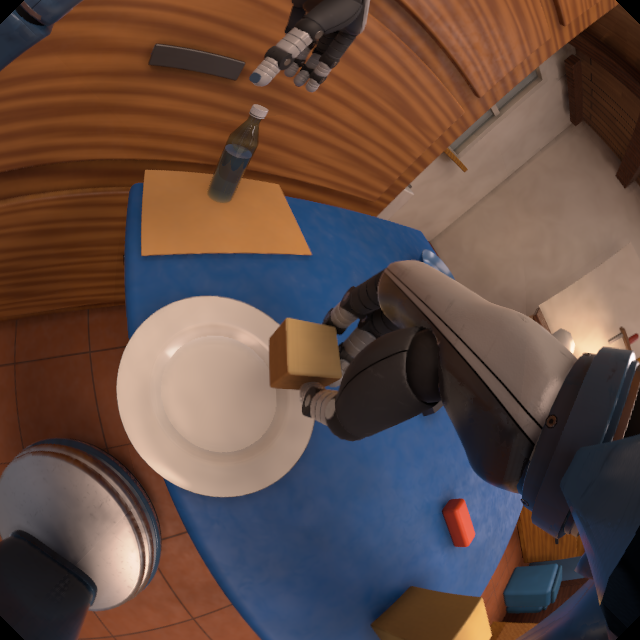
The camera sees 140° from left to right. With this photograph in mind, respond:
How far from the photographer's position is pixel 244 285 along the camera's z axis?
17.13 inches

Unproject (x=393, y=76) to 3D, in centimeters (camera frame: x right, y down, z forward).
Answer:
(19.7, -65.4, 46.9)

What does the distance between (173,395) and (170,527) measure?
0.876 meters

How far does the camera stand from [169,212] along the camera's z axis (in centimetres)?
40.4

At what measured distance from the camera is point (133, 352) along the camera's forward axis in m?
0.269

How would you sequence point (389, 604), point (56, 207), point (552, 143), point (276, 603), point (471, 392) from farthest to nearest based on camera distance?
1. point (552, 143)
2. point (56, 207)
3. point (389, 604)
4. point (276, 603)
5. point (471, 392)

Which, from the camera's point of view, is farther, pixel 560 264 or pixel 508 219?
pixel 508 219

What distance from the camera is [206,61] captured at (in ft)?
0.991

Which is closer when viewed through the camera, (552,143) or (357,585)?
(357,585)

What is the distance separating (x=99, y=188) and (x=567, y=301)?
11.405 ft

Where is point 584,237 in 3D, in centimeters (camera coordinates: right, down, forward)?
(307.5, -95.9, 182.5)

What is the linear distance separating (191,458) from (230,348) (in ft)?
0.544

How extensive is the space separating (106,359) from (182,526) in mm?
735

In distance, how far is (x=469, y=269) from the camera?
311.9 cm

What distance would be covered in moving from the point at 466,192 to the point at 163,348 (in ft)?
11.043

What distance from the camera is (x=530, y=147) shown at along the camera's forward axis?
75.05 inches

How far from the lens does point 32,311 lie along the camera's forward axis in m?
0.602

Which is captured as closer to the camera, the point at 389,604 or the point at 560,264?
the point at 389,604

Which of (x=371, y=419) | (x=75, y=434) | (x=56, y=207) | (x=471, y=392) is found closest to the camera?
(x=471, y=392)

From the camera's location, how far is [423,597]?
24.9 centimetres

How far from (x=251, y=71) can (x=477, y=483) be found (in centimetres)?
115.7

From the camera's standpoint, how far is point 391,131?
66.9cm

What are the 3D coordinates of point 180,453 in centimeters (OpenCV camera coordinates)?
(-16.3, 15.6, 25.0)
